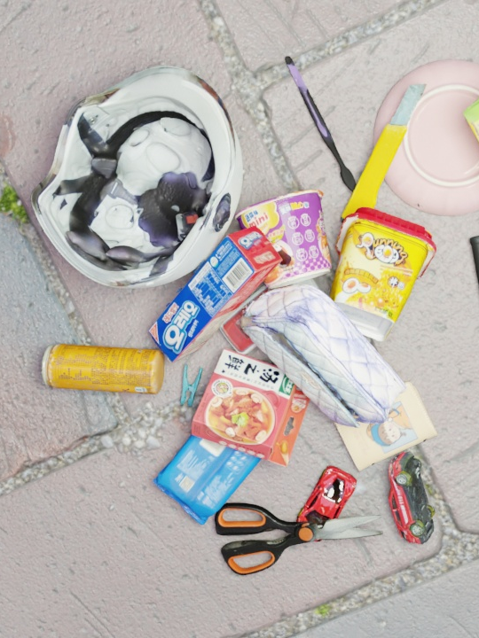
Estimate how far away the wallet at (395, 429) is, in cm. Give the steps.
Edge pixels: (345, 446), (425, 406)
True size ≈ 11.7 cm
Size in pixels = √((425 - 345)² + (446 - 406)²) = 89 px
Focal length ≈ 810 px
Depth = focal length × true size / size in pixels = 810 × 11.7 / 89 = 106.5 cm
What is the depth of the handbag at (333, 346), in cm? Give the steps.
Edge pixels: (265, 292), (385, 420)
True size ≈ 21.0 cm
Size in pixels = √((385 - 265)² + (420 - 292)²) = 175 px
Depth = focal length × true size / size in pixels = 810 × 21.0 / 175 = 97.2 cm
